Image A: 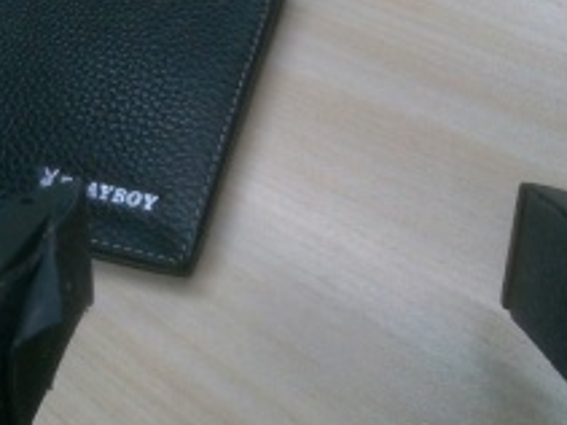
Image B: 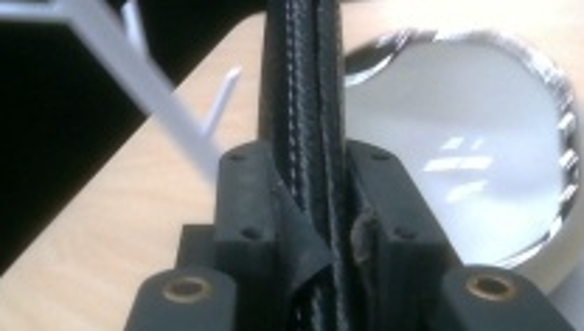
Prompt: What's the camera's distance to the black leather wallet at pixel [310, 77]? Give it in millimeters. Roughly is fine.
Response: 126

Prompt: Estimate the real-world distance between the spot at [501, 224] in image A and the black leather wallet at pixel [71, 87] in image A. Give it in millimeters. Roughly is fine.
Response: 116

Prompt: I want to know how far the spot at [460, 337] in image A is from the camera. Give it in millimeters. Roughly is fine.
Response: 125

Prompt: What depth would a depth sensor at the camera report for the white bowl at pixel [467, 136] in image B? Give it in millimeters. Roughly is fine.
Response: 264

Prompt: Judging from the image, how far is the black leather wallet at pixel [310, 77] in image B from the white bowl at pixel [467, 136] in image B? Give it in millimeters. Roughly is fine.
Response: 154

